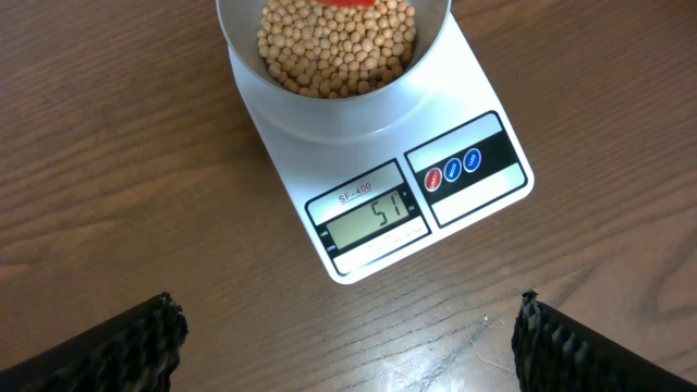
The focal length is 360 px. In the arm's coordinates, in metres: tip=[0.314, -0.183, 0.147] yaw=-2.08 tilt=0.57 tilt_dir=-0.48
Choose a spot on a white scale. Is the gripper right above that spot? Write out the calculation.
White scale: at (435, 189)
Where the gripper would land: (354, 271)
Gap right in the picture ≈ 0.054 m
Gap up in the picture ≈ 0.054 m
Picture right, in the arm's axes = (cos(yaw), sin(yaw)) = (cos(-2.08), sin(-2.08)) = (-0.487, -0.873)
Picture up, in the arm's axes = (-sin(yaw), cos(yaw)) = (0.873, -0.487)
Move = gap right * picture right + gap up * picture up = 0.054 * (-0.487, -0.873) + 0.054 * (0.873, -0.487) = (0.021, -0.073) m
Goal = tip + move = (0.314, -0.183) + (0.021, -0.073) = (0.335, -0.256) m
Distance to move = sqrt(0.021^2 + (-0.073)^2) = 0.076 m
Lined up (within 0.02 m)? 0.076 >= 0.02, so no
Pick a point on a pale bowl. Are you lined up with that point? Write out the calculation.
Pale bowl: at (430, 44)
Where the gripper would land: (354, 271)
Gap right in the picture ≈ 0.039 m
Gap up in the picture ≈ 0.119 m
Picture right, in the arm's axes = (cos(yaw), sin(yaw)) = (cos(-2.08), sin(-2.08)) = (-0.487, -0.873)
Picture up, in the arm's axes = (-sin(yaw), cos(yaw)) = (0.873, -0.487)
Move = gap right * picture right + gap up * picture up = 0.039 * (-0.487, -0.873) + 0.119 * (0.873, -0.487) = (0.085, -0.092) m
Goal = tip + move = (0.314, -0.183) + (0.085, -0.092) = (0.399, -0.275) m
Distance to move = sqrt(0.085^2 + (-0.092)^2) = 0.125 m
Lined up (within 0.02 m)? 0.125 >= 0.02, so no
